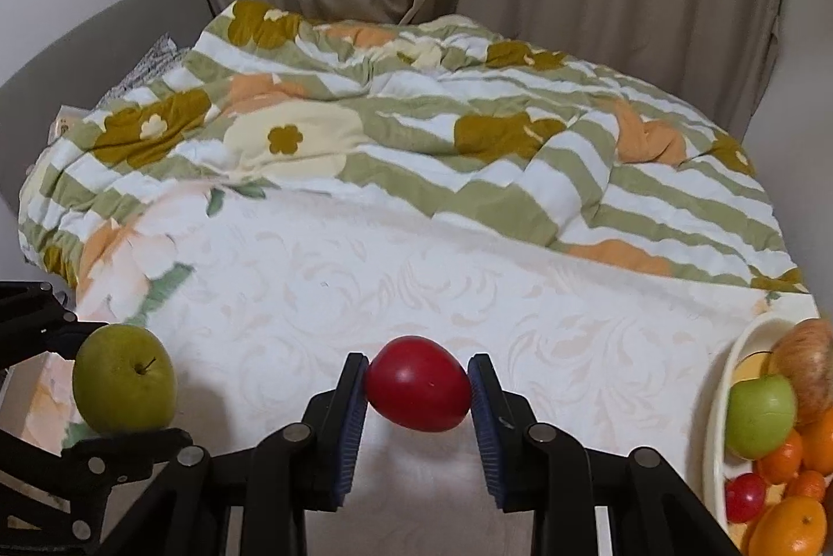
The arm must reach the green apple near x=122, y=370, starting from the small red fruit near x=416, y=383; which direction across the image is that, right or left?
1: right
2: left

2

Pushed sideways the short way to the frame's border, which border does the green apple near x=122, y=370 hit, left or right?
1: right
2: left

2

